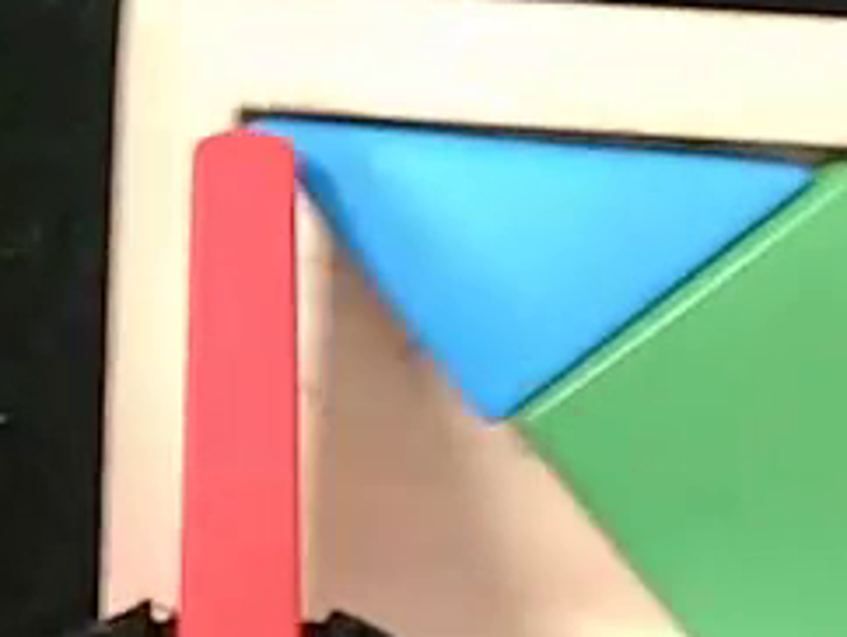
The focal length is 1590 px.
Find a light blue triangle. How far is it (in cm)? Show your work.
Location: (509, 246)
Opposite edges: (509, 413), (533, 137)
Size in the image = sqrt((533 - 509)^2 + (413 - 137)^2) = 277 px
Actual size: about 2.5 cm
Distance = focal length * actual size / size in the image = 1590 * 2.5 / 277 = 14.4 cm
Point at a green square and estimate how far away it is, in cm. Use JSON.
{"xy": [806, 446], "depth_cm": 14.5}
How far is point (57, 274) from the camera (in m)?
0.16
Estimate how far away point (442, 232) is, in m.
0.15
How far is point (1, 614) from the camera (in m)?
0.17
